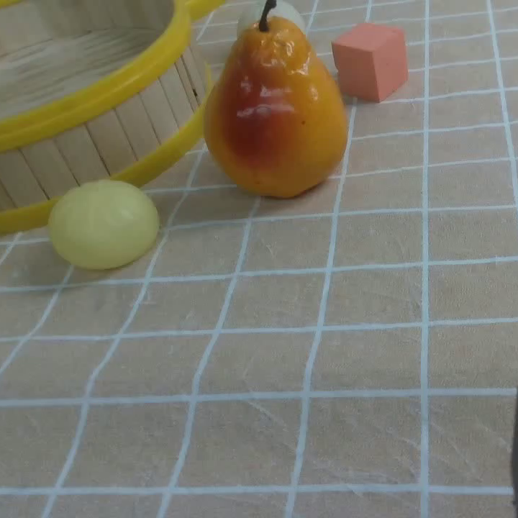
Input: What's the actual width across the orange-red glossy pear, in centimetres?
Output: 7.6 cm
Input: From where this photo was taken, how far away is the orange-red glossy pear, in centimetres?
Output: 33.1 cm
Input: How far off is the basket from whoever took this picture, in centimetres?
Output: 35.5 cm
